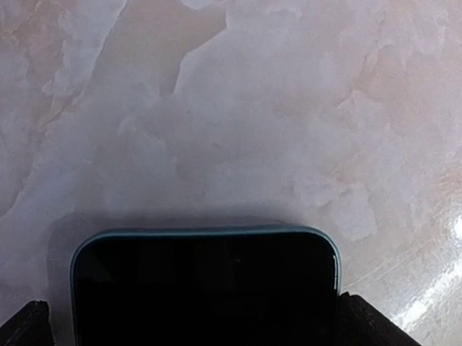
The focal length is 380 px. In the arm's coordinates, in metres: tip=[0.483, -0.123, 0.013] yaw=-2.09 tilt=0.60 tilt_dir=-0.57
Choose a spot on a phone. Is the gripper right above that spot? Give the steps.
Phone: pixel (222, 310)
Going straight down, the gripper lands at: (193, 321)
Offset right in the picture ≈ 0.007 m
Offset up in the picture ≈ 0.005 m
Picture right, in the arm's axes = (cos(yaw), sin(yaw)) = (cos(-2.09), sin(-2.09)) = (-0.496, -0.868)
Picture up, in the arm's axes = (-sin(yaw), cos(yaw)) = (0.868, -0.496)
Move = offset right × picture right + offset up × picture up = 0.007 × (-0.496, -0.868) + 0.005 × (0.868, -0.496) = (0.001, -0.009) m
New position = tip + move = (0.483, -0.123) + (0.001, -0.009) = (0.484, -0.132) m
Distance to move = √(0.001² + (-0.009)²) = 0.009 m
Lined up (within 0.02 m)? 0.009 < 0.02, so yes
